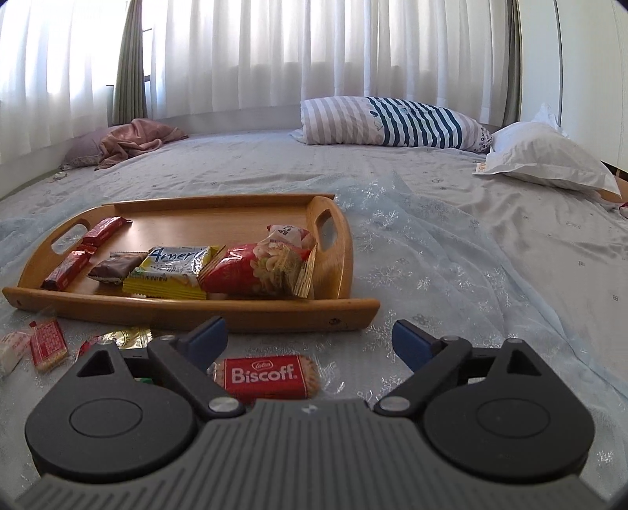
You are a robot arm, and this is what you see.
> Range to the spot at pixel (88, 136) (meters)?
1.013 meters
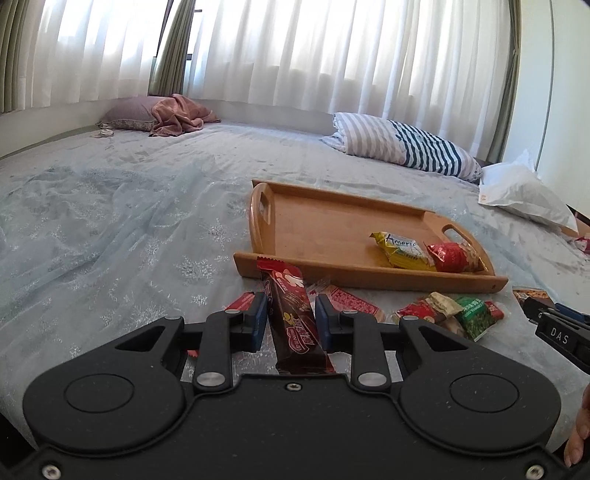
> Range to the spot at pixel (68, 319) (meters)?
0.156 meters
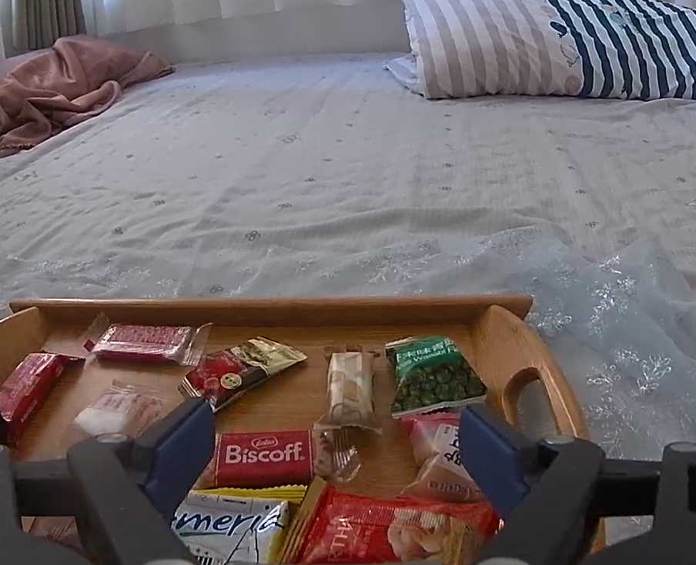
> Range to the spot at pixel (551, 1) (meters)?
1.106 meters
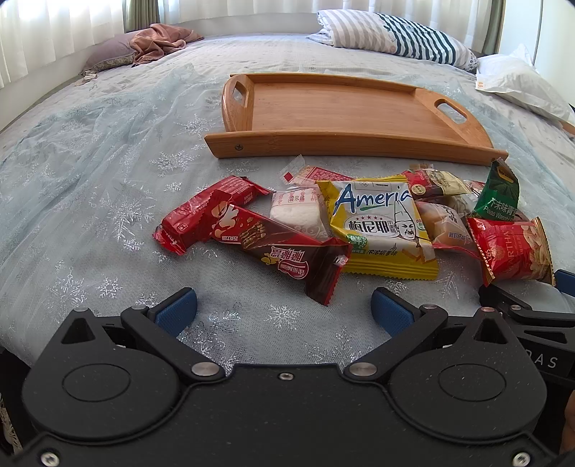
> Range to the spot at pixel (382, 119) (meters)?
0.330 meters
